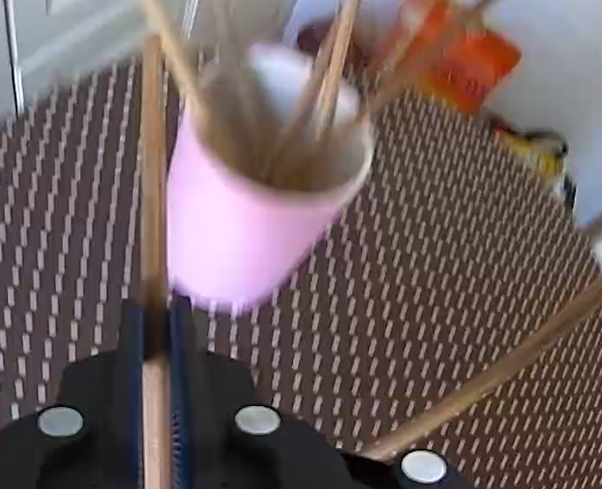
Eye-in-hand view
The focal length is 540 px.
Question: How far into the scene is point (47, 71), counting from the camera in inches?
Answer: ~21.2 in

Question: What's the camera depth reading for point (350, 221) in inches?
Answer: ~13.0 in

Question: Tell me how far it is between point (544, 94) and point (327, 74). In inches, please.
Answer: ~38.0 in

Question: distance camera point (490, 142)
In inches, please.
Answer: ~16.2 in

